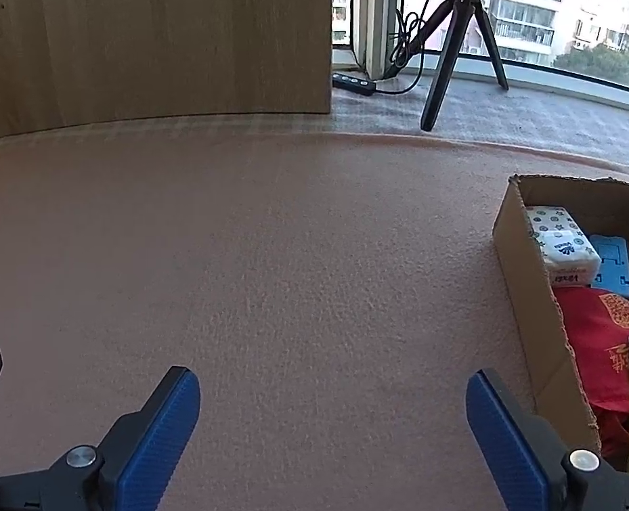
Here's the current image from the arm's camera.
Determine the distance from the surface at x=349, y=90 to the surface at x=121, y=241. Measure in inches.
They're about 13.4 in apart.
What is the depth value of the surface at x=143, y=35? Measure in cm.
The surface at x=143, y=35 sits about 42.4 cm away.
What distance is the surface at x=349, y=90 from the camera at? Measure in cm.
Roughly 51.5 cm from the viewpoint.
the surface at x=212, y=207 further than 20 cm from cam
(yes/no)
yes
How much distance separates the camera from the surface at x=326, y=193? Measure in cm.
It's about 37.5 cm away.
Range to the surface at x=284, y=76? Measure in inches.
Roughly 17.7 in.
